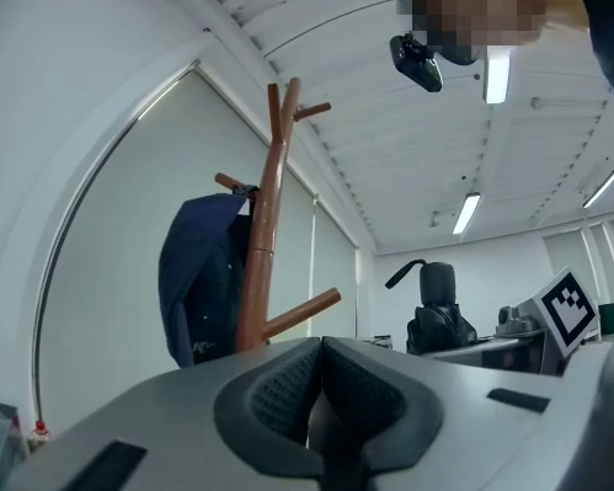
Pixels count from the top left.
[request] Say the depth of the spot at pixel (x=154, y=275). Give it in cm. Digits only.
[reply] 71.2
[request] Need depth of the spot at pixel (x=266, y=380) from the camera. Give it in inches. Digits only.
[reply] 2.5
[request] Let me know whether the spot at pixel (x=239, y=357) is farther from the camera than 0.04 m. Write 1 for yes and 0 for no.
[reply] 1
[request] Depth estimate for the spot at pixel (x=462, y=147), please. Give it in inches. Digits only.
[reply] 63.9
